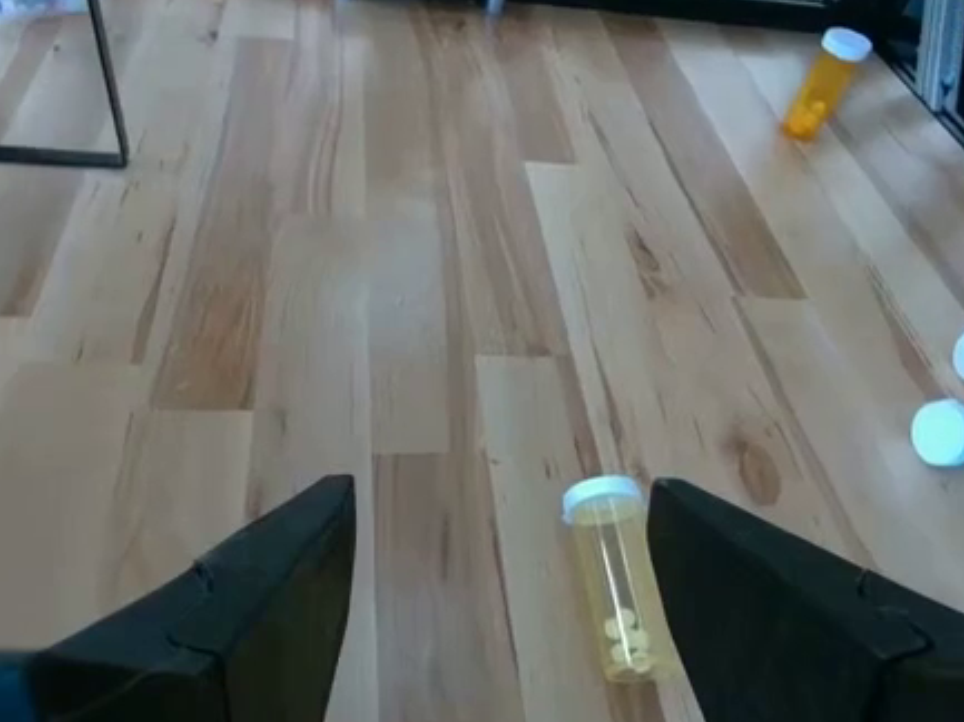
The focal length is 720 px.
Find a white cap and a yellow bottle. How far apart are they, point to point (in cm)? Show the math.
White cap: pixel (942, 426), depth ≈ 29.2 cm
Yellow bottle: pixel (842, 43), depth ≈ 41.5 cm
Difference across the image ≈ 21.7 cm
Depth difference = 41.5 − 29.2 = 12.3 cm
Straight-line distance = √(difference across the image² + depth difference²) = √(21.7² + 12.3²) = 24.9 cm
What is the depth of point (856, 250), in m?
0.388
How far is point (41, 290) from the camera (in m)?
0.293
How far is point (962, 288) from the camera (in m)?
0.380
